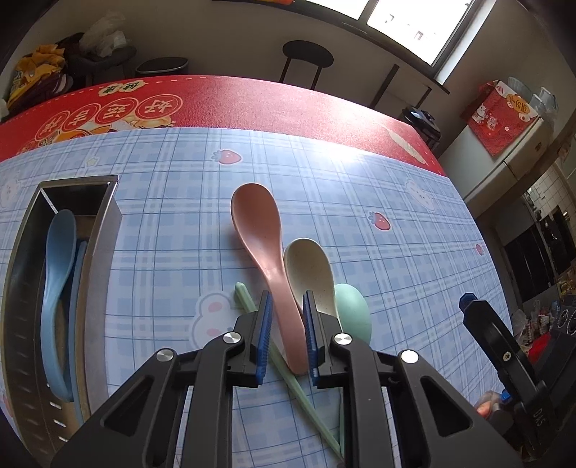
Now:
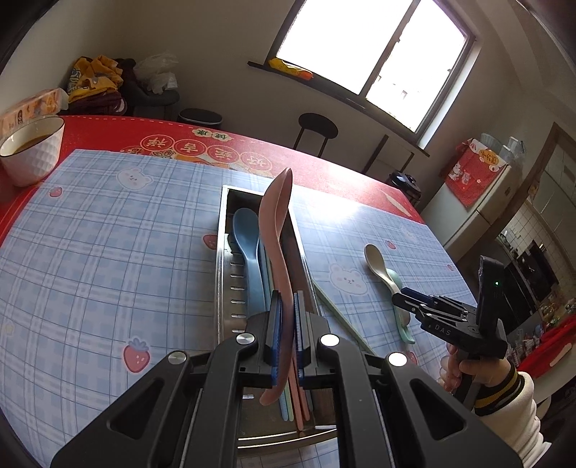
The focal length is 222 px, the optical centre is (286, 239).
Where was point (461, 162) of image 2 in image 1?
[486, 104]
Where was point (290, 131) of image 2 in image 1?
[274, 62]
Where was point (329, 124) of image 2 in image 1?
[322, 51]
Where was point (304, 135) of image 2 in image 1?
[292, 65]
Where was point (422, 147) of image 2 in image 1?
[440, 82]
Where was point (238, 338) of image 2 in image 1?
on the gripper
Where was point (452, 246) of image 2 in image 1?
[475, 198]
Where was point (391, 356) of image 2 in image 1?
on the gripper
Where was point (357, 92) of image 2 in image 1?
[355, 17]
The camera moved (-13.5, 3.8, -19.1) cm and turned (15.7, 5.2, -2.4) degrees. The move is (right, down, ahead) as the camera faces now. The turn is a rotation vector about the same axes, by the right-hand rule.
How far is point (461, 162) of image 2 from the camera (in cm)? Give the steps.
Same point in image 1: (486, 104)
Lens distortion: too large to triangulate
Depth by eye ≈ 139.4 cm
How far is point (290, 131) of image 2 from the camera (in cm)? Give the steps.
Same point in image 1: (274, 62)
Lens distortion: too large to triangulate
Depth by eye ≈ 122.8 cm
